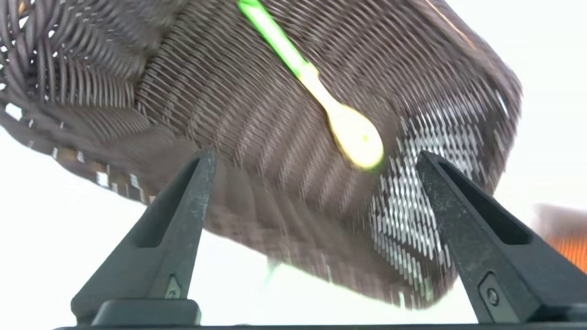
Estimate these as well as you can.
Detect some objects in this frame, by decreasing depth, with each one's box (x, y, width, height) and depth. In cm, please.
green and yellow spoon: [239, 0, 145, 170]; 27.4 cm
brown wicker basket: [0, 0, 521, 308]; 20.2 cm

